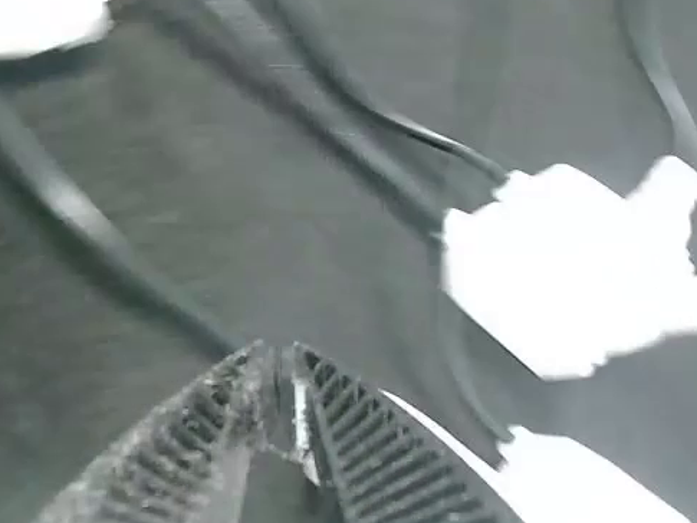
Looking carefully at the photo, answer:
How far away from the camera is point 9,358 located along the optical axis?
150mm

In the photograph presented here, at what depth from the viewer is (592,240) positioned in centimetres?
19.7

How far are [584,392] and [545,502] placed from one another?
50 millimetres

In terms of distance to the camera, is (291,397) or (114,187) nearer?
(291,397)

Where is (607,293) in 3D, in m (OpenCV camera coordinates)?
(0.076, 0.010, 0.195)

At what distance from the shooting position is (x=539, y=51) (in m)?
0.245

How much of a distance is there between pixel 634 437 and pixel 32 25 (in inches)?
8.66

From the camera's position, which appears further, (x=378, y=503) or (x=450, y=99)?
(x=450, y=99)

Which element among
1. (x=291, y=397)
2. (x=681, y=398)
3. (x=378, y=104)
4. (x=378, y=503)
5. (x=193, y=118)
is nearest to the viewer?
(x=378, y=503)

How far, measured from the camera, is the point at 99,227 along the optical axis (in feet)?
0.541

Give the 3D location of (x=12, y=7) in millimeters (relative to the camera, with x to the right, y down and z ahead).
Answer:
(-87, -65, 168)

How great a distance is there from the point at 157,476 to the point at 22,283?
84mm

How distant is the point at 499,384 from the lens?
203 mm

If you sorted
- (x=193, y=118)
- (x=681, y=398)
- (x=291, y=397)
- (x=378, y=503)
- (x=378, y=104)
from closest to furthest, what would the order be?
(x=378, y=503) < (x=291, y=397) < (x=193, y=118) < (x=378, y=104) < (x=681, y=398)

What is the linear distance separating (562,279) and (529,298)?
0.012 meters

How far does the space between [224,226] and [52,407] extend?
6.3 cm

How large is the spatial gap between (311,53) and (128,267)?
8.8 cm

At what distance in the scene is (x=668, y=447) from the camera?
225 mm

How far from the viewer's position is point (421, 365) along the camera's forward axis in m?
0.193

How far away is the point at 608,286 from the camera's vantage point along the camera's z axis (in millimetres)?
195

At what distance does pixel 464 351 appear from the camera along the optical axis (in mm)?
200

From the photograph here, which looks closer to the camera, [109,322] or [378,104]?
[109,322]

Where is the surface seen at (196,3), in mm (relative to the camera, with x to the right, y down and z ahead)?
(-44, -75, 191)
